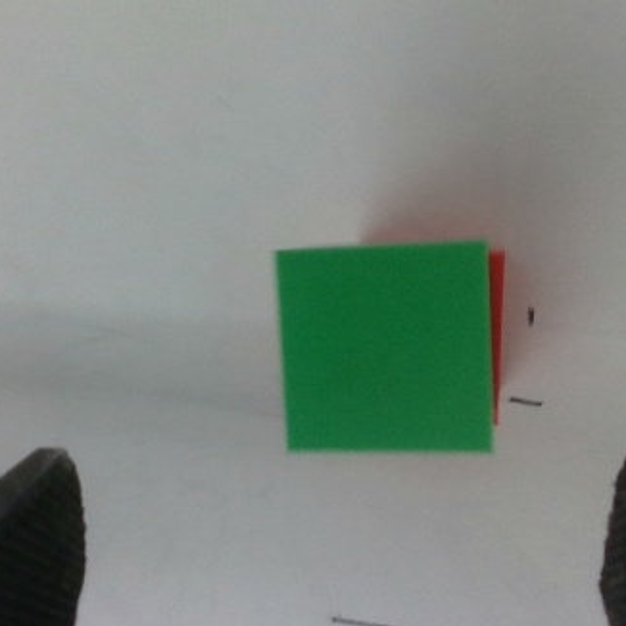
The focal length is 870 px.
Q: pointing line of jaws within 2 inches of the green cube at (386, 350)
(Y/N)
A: Y
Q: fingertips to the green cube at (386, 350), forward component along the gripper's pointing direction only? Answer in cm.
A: about 10.1 centimeters
